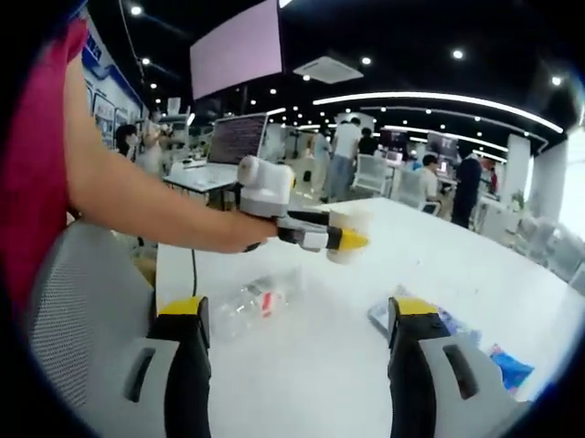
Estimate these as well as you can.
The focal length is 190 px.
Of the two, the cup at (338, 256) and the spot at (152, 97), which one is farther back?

the spot at (152, 97)

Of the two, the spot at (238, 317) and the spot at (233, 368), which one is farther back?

the spot at (238, 317)

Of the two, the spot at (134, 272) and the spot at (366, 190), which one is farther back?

the spot at (366, 190)

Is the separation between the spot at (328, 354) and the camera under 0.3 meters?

yes

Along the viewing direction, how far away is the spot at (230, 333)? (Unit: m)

roughly 0.235 meters

